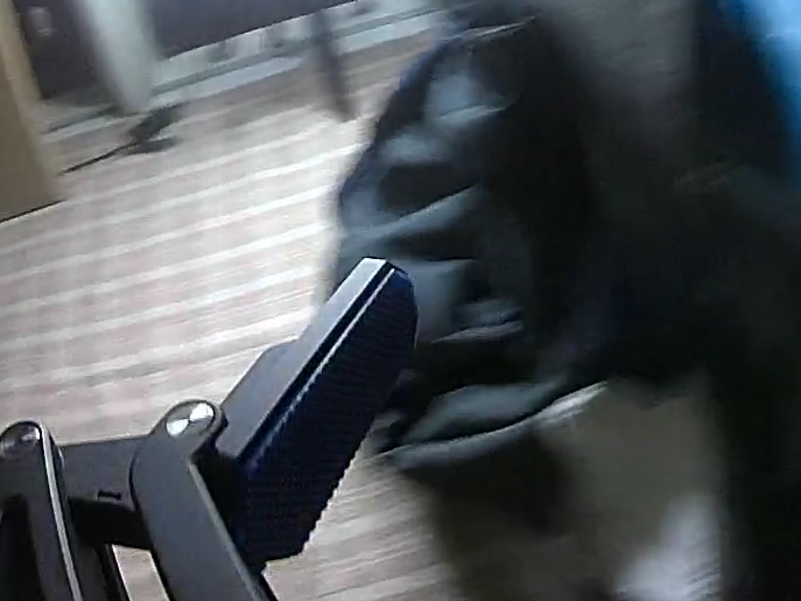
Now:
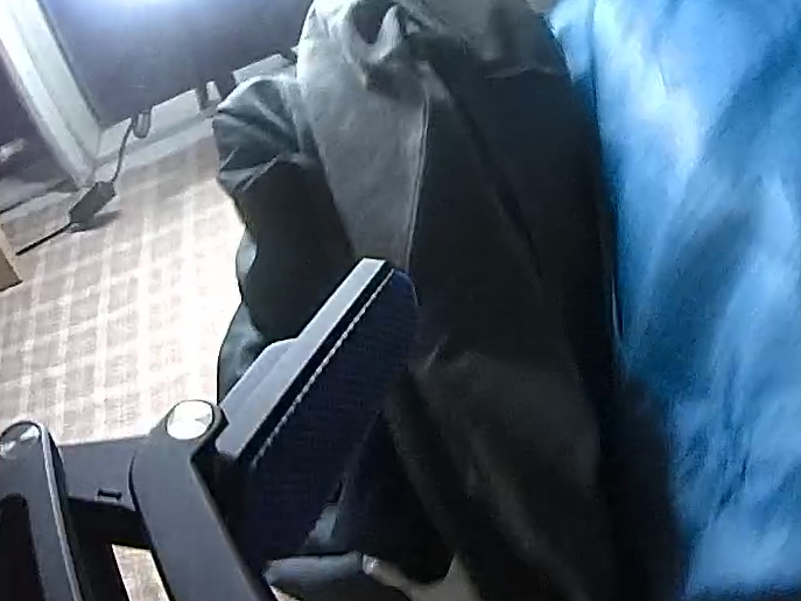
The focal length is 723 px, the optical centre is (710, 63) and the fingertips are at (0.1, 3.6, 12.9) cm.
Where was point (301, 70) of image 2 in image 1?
out of view
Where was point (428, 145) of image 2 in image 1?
[671, 15]
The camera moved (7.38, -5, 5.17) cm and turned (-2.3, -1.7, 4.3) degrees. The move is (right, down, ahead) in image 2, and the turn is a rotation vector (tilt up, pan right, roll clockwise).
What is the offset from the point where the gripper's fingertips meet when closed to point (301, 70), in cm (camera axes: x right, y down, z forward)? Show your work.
Same point in image 1: out of view, so can't triangulate
Estimated depth ~ 23.4 cm
Right of the camera ~ -15.0 cm
Down from the camera ~ 0.3 cm
Offset = (right, down, depth) - fingertips = (-15.0, 0.3, 23.4) - (0.1, 3.6, 12.9) = (-15.1, -3.3, 10.5) cm
Would the fingertips close on that exact spot? no
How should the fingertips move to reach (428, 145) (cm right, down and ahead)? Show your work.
Same point in image 1: (671, 15)
Lens distortion: large, but it has little effect on this depth
Corrected for the turn = (671, 15) rotated by (2.3, 1.7, -4.3) degrees = (688, -12)
Disparity in x = 688 - 428 = 260 px
Pixels from centre = 688 - 710 = -22 px
Depth = (focal length * move right - pixels from centre * move ahead) / disparity = (723 * 7.38 - (-22) * 5.17) / 260 = (5335.74 - (-113.74)) / 260 = 5449.48 / 260 = 21.0 cm
Right of the camera ~ -8.7 cm
Down from the camera ~ 2.5 cm
Offset = (right, down, depth) - fingertips = (-8.7, 2.5, 21.0) - (0.1, 3.6, 12.9) = (-8.8, -1.1, 8.1) cm
Would the fingertips close on that exact spot? no
